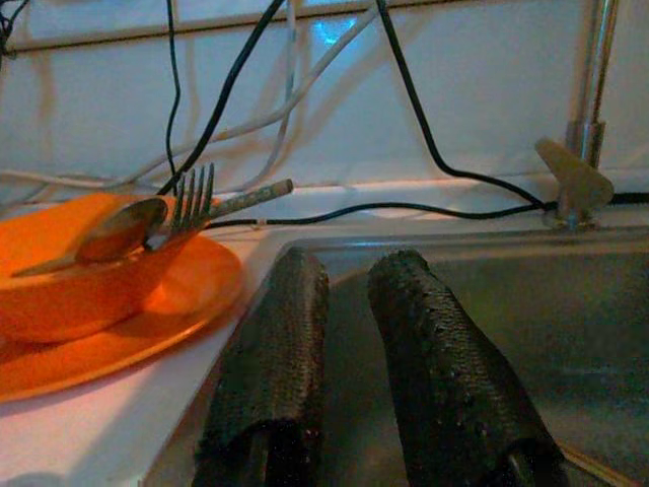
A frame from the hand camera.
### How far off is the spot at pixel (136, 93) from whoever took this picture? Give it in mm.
roughly 396 mm

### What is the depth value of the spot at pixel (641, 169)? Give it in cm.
roughly 38.4 cm

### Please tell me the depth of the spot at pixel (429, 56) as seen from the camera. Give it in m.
roughly 0.357 m

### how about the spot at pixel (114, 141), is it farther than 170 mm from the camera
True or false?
true

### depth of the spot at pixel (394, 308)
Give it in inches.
roughly 3.3 in

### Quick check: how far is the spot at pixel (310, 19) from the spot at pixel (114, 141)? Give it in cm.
roughly 23.5 cm

